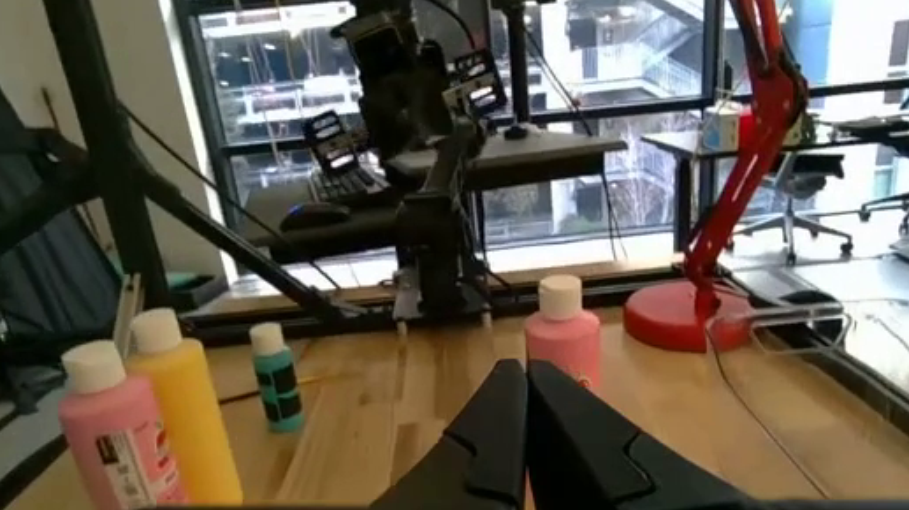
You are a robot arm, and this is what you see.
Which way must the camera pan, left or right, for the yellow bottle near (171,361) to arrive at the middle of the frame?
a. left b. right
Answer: a
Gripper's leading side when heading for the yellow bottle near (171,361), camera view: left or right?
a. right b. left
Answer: b
